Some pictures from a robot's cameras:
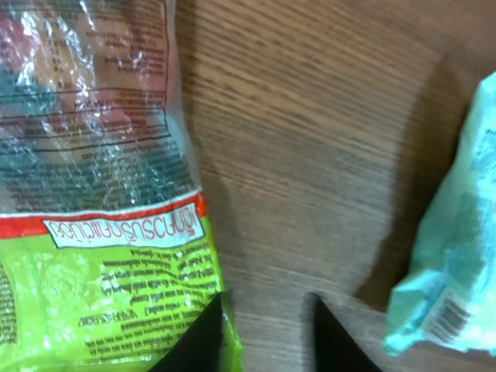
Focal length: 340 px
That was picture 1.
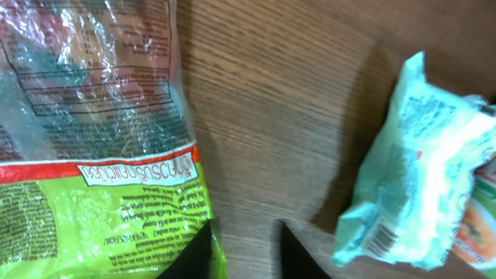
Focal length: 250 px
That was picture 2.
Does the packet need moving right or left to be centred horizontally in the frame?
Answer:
Left.
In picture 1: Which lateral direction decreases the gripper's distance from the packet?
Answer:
Right.
